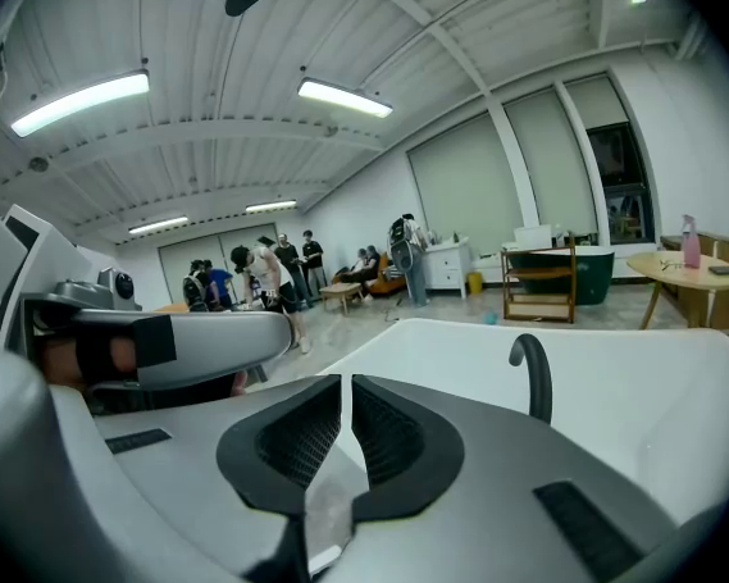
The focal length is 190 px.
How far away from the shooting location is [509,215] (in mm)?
2233

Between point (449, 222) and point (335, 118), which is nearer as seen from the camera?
point (335, 118)

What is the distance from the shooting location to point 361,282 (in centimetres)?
374.0

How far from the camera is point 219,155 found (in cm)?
188.5

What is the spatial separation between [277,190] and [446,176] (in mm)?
3202

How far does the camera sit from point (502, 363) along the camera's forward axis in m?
0.69

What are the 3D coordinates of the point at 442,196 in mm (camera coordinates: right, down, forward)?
(1277, -1505, 2820)

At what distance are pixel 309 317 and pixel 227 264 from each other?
106.02 inches

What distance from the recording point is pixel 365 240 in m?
4.29

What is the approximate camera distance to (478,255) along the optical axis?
9.010 ft

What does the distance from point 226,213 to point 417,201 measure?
14.011 ft

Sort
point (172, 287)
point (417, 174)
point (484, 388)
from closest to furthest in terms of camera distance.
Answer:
point (484, 388) → point (417, 174) → point (172, 287)

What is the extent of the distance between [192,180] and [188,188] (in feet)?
1.02

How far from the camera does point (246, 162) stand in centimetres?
231.1

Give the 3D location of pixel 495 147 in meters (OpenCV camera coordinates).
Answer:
(1.821, -1.908, 1.992)

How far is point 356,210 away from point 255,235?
8.605ft

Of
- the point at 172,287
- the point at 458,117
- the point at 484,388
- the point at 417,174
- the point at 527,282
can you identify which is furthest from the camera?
the point at 172,287

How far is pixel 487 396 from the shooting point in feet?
2.40

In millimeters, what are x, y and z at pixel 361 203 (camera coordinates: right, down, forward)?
(-40, -1935, 3994)

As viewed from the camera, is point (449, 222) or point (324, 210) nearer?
point (449, 222)

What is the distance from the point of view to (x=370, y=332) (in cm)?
230.4

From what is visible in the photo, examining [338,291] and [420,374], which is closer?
[420,374]

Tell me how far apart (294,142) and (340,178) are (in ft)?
5.50
